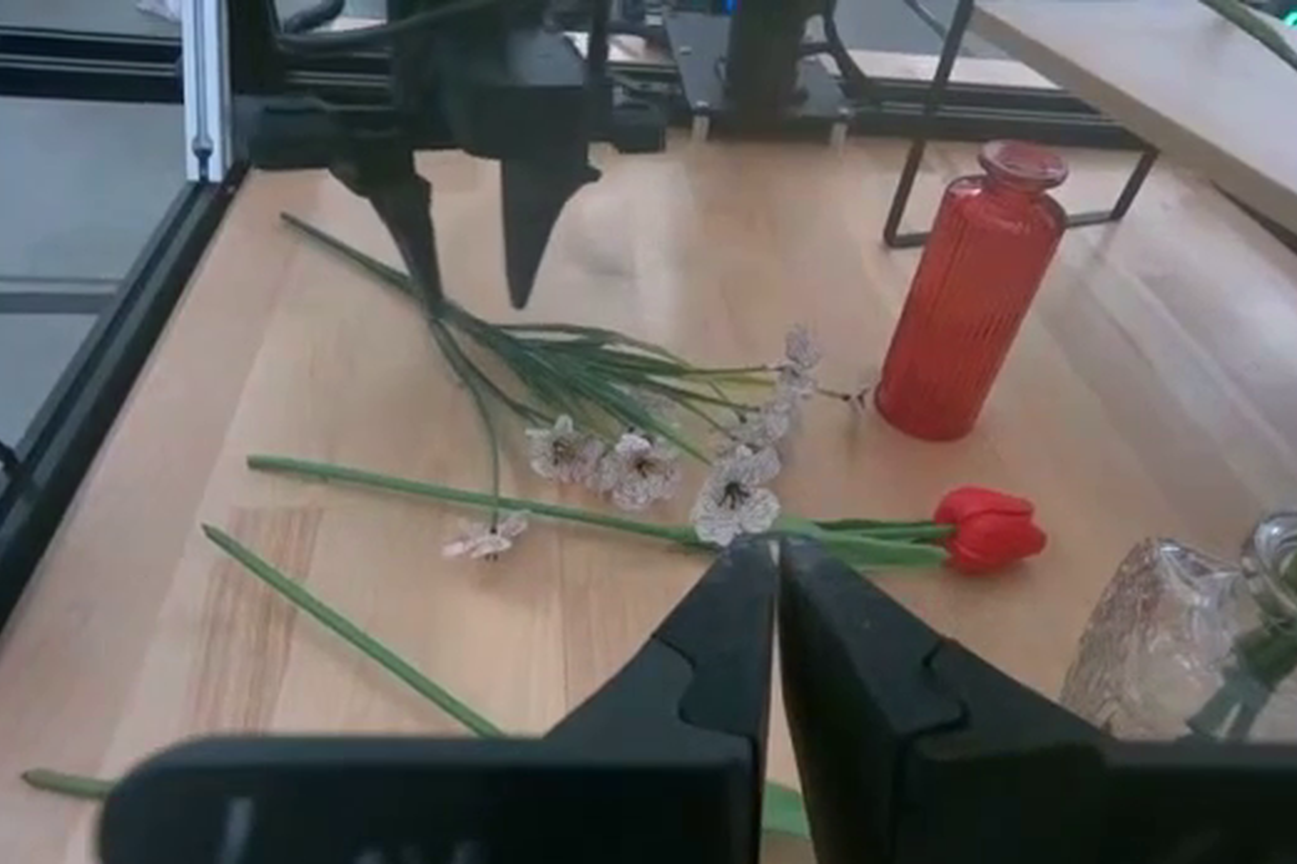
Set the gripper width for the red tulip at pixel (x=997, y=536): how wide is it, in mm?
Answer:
39 millimetres
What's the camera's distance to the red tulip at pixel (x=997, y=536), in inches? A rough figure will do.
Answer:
13 inches
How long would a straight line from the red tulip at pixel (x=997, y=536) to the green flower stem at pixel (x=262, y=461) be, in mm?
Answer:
299 millimetres
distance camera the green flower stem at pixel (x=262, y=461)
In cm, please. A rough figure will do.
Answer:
33 centimetres
